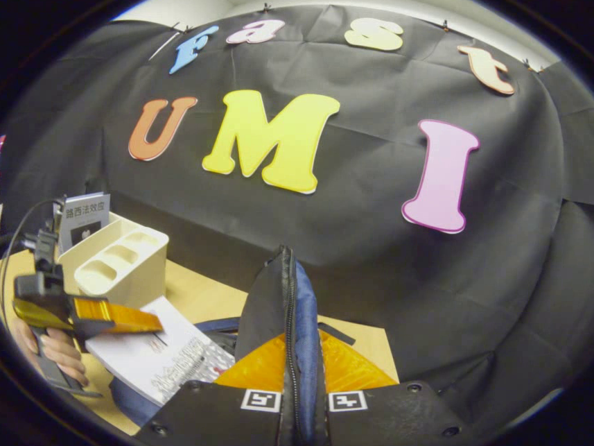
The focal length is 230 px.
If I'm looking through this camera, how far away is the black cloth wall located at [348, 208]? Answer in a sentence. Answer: I'd estimate 528 millimetres.
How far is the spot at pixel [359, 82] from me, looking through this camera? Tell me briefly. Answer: Maybe 502 millimetres.
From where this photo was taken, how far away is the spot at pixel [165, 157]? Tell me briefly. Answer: Depth: 673 millimetres.
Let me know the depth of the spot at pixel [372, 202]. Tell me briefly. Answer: 506 millimetres, roughly.
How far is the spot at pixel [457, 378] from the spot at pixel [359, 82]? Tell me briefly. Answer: Around 1084 millimetres, point to point.
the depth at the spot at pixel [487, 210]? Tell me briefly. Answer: Close to 402 millimetres.
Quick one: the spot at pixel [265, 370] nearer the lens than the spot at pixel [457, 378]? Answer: Yes.
